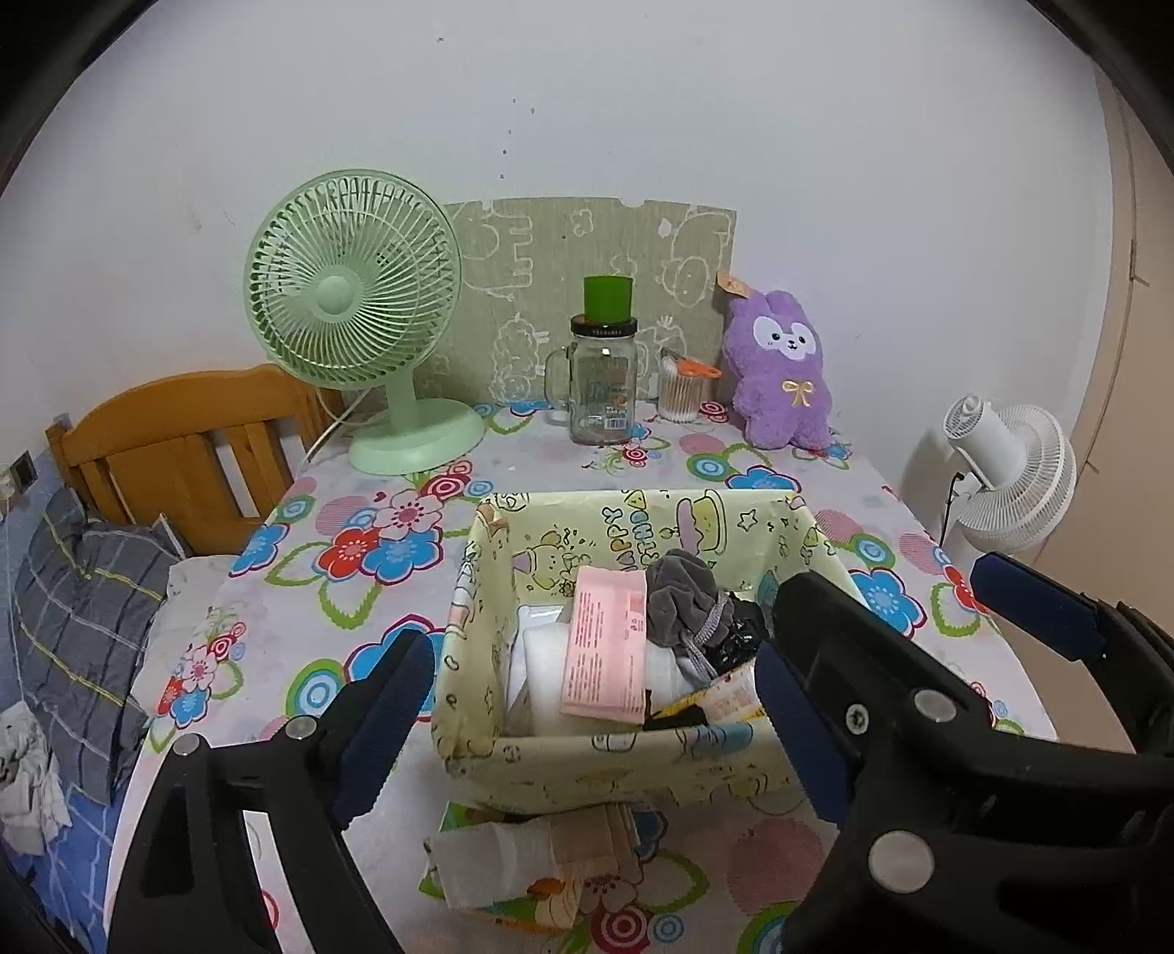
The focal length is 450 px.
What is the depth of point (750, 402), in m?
0.518
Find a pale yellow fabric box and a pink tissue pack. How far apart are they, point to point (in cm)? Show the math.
Pale yellow fabric box: pixel (527, 548), depth: about 27.5 cm
Pink tissue pack: pixel (605, 647), depth: about 21.9 cm
Gap in the image plane: about 6.5 cm
Depth gap = 27.5 - 21.9 = 5.6 cm
Total distance = sqrt(gap in the image plane^2 + depth gap^2) = sqrt(6.5^2 + 5.6^2) = 8.6 cm
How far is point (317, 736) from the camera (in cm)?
6.5
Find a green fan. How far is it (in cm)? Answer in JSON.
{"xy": [352, 273], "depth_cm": 30.1}
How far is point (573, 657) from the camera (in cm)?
21.4
